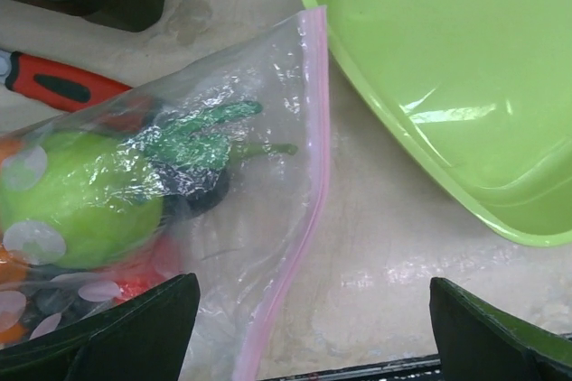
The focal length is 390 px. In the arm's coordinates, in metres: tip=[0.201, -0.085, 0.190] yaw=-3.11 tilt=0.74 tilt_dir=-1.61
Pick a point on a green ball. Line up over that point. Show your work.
Green ball: at (78, 194)
Spot straight below the gripper: (309, 245)
Gap right in the picture ≈ -0.115 m
Gap up in the picture ≈ 0.032 m
Picture right, in the arm's axes = (cos(yaw), sin(yaw)) = (cos(-3.11), sin(-3.11)) = (-1.000, -0.032)
Picture up, in the arm's axes = (-sin(yaw), cos(yaw)) = (0.032, -1.000)
Move = gap right × picture right + gap up × picture up = -0.115 × (-1.000, -0.032) + 0.032 × (0.032, -1.000) = (0.116, -0.028) m
Goal = tip + move = (0.201, -0.085) + (0.116, -0.028) = (0.317, -0.113) m
Length of the move = √(0.116² + (-0.028)²) = 0.119 m
Lined up already (within 0.02 m)? 0.119 ≥ 0.02, so no
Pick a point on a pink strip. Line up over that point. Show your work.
Pink strip: at (312, 17)
Spot straight below the gripper: (309, 245)
Gap right in the picture ≈ 0.001 m
Gap up in the picture ≈ 0.126 m
Picture right, in the arm's axes = (cos(yaw), sin(yaw)) = (cos(-3.11), sin(-3.11)) = (-1.000, -0.032)
Picture up, in the arm's axes = (-sin(yaw), cos(yaw)) = (0.032, -1.000)
Move = gap right × picture right + gap up × picture up = 0.001 × (-1.000, -0.032) + 0.126 × (0.032, -1.000) = (0.003, -0.126) m
Goal = tip + move = (0.201, -0.085) + (0.003, -0.126) = (0.204, -0.211) m
Length of the move = √(0.003² + (-0.126)²) = 0.126 m
Lined up already (within 0.02 m)? 0.126 ≥ 0.02, so no
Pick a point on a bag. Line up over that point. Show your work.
Bag: at (163, 184)
Spot straight below the gripper: (309, 245)
Gap right in the picture ≈ -0.082 m
Gap up in the picture ≈ 0.036 m
Picture right, in the arm's axes = (cos(yaw), sin(yaw)) = (cos(-3.11), sin(-3.11)) = (-1.000, -0.032)
Picture up, in the arm's axes = (-sin(yaw), cos(yaw)) = (0.032, -1.000)
Move = gap right × picture right + gap up × picture up = -0.082 × (-1.000, -0.032) + 0.036 × (0.032, -1.000) = (0.083, -0.033) m
Goal = tip + move = (0.201, -0.085) + (0.083, -0.033) = (0.284, -0.118) m
Length of the move = √(0.083² + (-0.033)²) = 0.089 m
Lined up already (within 0.02 m)? 0.089 ≥ 0.02, so no
